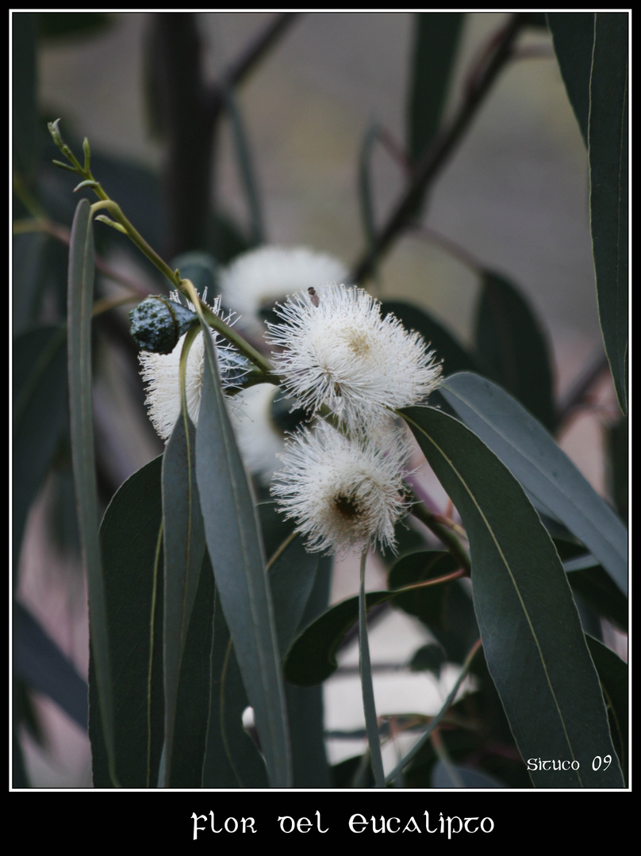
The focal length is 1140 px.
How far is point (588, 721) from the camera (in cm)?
25.2
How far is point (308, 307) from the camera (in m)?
0.27
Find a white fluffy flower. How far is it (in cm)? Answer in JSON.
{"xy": [350, 357], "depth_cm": 26.0}
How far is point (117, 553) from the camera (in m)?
0.27
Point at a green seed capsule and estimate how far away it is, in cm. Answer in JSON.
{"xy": [160, 323], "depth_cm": 24.2}
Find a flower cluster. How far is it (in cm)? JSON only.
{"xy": [316, 384], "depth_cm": 25.9}
